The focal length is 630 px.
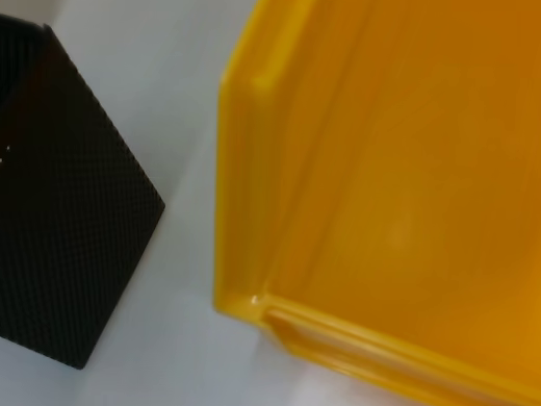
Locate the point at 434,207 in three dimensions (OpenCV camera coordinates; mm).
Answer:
(62, 2, 240)

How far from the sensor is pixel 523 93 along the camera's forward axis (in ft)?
0.84

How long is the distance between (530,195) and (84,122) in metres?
0.16

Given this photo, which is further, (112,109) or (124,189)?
(112,109)

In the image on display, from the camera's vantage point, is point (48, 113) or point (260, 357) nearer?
point (48, 113)

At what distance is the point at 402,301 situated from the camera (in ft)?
0.74

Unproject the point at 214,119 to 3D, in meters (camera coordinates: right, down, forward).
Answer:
(-0.024, -0.036, 0.270)

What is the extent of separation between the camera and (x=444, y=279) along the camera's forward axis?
0.750ft

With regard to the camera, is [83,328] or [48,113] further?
[83,328]

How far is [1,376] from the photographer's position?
9.26 inches

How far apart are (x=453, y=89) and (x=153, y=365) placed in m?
0.16

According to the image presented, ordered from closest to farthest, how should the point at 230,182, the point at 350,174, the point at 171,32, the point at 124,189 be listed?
the point at 230,182 → the point at 124,189 → the point at 350,174 → the point at 171,32

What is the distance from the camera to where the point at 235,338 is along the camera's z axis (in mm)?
231

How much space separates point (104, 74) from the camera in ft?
0.94

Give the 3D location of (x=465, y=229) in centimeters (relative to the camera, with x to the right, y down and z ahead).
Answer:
(7.2, 1.0, 23.5)

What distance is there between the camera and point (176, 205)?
0.26 meters

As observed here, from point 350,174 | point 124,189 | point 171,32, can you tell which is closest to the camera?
point 124,189

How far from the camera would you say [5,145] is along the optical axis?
0.500ft

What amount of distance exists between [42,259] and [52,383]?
0.07 meters

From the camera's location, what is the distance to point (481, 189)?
0.24 meters

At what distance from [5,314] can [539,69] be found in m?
0.22

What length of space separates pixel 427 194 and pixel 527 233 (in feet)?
0.12

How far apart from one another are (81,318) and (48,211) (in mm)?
54
